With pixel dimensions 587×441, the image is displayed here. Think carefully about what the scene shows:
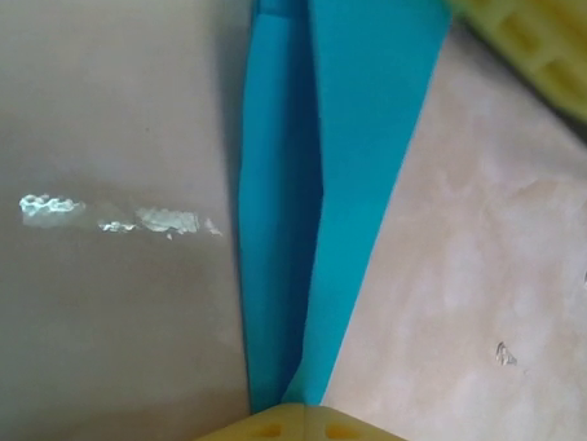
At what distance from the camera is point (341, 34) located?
0.295 feet

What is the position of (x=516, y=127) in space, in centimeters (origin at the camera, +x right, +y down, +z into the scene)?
(5.8, -2.4, 13.2)

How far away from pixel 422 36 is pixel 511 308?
79mm

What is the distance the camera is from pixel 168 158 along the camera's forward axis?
7.6 cm

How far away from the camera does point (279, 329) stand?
0.294ft

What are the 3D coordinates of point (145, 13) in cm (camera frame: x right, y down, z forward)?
(-2.1, -2.9, 7.3)

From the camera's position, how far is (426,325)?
0.12 meters

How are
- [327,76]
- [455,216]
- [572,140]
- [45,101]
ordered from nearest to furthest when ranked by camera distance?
[45,101]
[327,76]
[455,216]
[572,140]

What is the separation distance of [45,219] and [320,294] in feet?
0.16

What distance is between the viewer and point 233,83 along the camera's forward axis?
8.2cm

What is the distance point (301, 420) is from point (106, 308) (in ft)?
0.12

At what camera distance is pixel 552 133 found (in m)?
0.14

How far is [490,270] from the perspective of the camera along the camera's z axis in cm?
13.0

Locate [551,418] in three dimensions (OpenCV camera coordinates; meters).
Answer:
(0.083, 0.063, 0.158)

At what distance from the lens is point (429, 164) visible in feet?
0.37

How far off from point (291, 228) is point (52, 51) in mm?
45

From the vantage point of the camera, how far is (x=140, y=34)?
0.238ft

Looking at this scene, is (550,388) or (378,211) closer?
(378,211)

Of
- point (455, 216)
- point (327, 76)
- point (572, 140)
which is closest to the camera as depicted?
point (327, 76)

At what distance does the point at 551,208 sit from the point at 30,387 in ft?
0.45

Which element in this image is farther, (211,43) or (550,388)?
(550,388)

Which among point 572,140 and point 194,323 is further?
point 572,140
